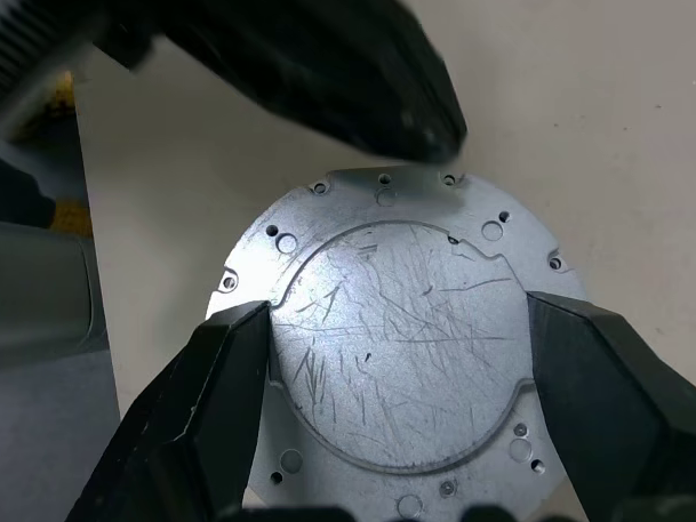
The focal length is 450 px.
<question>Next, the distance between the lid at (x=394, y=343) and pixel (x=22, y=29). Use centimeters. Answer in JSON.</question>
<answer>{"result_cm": 9.0}</answer>
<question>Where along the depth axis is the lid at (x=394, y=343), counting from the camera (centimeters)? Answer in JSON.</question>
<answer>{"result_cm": 9.9}</answer>
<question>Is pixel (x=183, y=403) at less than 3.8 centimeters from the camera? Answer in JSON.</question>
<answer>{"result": false}</answer>
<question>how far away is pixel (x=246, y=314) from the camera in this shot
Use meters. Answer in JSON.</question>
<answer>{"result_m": 0.090}</answer>
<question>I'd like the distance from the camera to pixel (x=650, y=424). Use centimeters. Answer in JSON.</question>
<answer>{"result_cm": 6.1}</answer>
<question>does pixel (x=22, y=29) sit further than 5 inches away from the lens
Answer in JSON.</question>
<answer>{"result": false}</answer>
